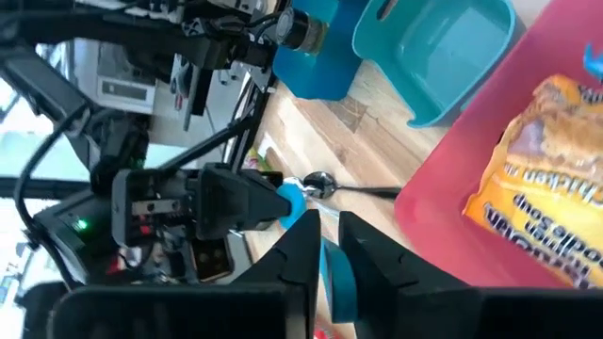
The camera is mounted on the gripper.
> Which vertical direction in the frame moves the gripper away from the red tray at (469, 252)? Format: JSON
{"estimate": "up"}
> Work out the camera-relative left/right, up/down and forward/back move that takes the yellow packet at (537, 202) to the spot where the red tray at (469, 252) is. Answer in mm. Positive means right and up and forward. Format: JSON
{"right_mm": -9, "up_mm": -46, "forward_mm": 58}
